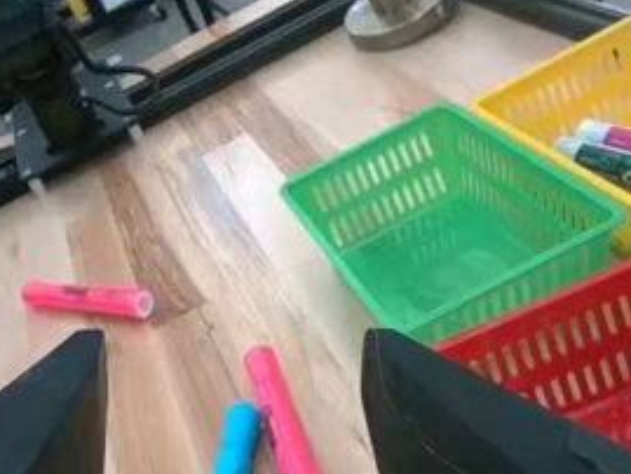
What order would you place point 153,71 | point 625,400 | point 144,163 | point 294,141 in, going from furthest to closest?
1. point 153,71
2. point 144,163
3. point 294,141
4. point 625,400

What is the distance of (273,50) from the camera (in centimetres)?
73.7

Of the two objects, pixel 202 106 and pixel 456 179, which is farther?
pixel 202 106

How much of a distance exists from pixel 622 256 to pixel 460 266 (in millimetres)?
97

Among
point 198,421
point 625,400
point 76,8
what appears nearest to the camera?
point 625,400

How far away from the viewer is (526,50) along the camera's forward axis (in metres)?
0.60

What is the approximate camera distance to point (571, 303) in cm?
32.9

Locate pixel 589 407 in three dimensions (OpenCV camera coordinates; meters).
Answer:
(0.112, 0.071, 0.350)

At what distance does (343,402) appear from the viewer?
1.281ft

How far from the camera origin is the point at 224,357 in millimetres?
439

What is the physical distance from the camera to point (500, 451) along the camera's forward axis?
75 millimetres

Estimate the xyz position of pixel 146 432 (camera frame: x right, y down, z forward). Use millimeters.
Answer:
(-93, 108, 410)

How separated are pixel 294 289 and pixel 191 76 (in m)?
0.35

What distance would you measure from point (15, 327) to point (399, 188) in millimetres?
289

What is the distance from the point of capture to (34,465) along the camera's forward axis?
2.55 inches

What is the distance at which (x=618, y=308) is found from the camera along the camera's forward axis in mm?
336

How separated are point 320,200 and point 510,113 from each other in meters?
0.12

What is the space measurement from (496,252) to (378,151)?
0.282ft

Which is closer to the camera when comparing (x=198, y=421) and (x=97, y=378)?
(x=97, y=378)

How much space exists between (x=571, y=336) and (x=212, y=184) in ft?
1.08

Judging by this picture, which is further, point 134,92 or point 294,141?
point 134,92

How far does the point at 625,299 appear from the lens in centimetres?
33.4

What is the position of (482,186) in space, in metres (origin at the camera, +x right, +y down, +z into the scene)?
(0.091, -0.029, 0.460)
